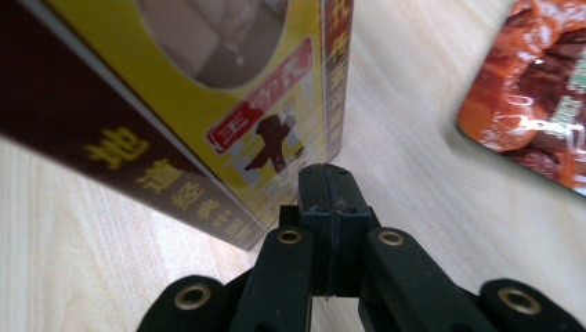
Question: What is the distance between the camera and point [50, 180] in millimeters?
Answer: 140mm

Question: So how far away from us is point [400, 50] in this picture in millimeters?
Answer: 148mm

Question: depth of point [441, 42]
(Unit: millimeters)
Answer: 148mm

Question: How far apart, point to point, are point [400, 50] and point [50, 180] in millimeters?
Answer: 179mm

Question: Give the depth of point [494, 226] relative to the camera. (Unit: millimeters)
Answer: 113mm

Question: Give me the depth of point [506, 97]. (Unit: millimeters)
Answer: 127mm

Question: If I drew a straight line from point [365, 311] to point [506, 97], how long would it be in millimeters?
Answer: 112mm

